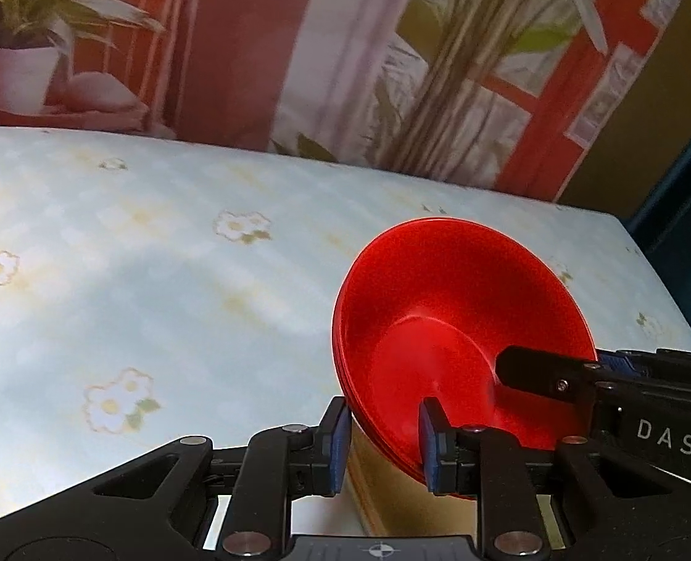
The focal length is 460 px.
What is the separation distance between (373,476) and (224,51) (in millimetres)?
430

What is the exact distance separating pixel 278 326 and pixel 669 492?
27.2 cm

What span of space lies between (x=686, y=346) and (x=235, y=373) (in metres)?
0.505

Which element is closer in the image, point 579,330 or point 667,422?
point 667,422

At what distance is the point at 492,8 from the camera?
40.7cm

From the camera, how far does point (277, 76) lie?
0.469m

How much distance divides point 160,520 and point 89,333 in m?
0.240

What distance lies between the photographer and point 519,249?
198 millimetres

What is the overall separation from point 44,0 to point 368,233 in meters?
0.435

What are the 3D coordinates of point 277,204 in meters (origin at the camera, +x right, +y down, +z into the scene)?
(-0.060, -0.067, 0.400)

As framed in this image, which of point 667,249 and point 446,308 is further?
point 667,249

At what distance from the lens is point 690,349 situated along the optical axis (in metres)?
0.441

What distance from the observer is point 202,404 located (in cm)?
25.7

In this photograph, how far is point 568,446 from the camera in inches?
3.39

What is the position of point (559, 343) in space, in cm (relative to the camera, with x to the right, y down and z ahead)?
(9.7, 2.8, 19.3)

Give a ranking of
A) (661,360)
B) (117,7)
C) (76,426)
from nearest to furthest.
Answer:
1. (661,360)
2. (76,426)
3. (117,7)

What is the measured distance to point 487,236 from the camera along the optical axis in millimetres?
198

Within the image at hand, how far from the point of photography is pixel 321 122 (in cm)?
51.6

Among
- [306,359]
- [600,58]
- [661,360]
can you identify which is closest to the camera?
[661,360]

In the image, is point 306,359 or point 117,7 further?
point 117,7

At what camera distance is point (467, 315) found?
0.213m

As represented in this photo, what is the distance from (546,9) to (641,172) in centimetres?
39.6

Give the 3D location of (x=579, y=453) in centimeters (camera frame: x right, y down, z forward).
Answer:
(4.8, 3.6, 8.2)
